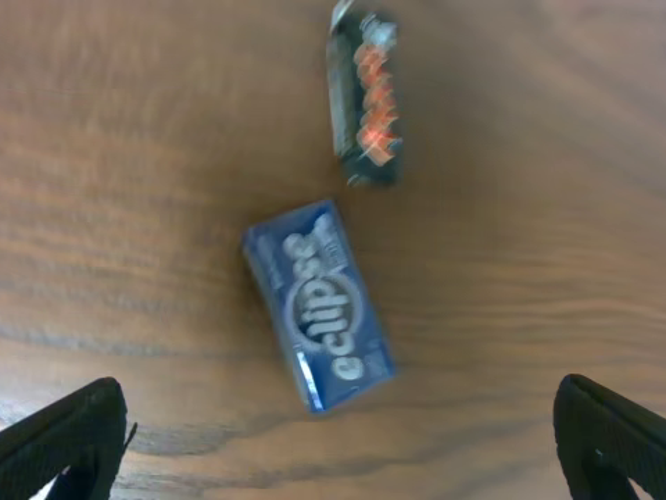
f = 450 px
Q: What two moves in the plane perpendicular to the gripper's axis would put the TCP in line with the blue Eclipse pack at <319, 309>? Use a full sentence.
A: Aligning the claw with the blue Eclipse pack at <319, 309> in the gripper frame takes 0.6 centimeters to the left and 2.4 centimeters down.
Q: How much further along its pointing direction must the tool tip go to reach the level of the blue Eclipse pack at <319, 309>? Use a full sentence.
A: Counting only the direction the gripper points, the blue Eclipse pack at <319, 309> is ahead of the jaw tips by 7.9 centimeters.
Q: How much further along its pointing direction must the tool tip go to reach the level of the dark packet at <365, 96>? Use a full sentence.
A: Counting only the direction the gripper points, the dark packet at <365, 96> is ahead of the jaw tips by 13.9 centimeters.
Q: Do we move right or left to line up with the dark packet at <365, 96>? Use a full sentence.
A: The dark packet at <365, 96> is positioned to the gripper's right.
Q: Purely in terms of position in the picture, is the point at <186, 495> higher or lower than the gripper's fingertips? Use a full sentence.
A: In the picture, the point at <186, 495> appears lower than the gripper's fingertips.
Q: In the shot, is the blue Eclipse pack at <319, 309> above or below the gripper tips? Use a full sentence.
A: In the shot, the blue Eclipse pack at <319, 309> is above the gripper tips.
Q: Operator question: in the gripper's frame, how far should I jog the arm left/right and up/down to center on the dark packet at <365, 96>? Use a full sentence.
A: Aligning the claw with the dark packet at <365, 96> in the gripper's own frame takes 1.4 centimeters to the right and 4.9 centimeters up.
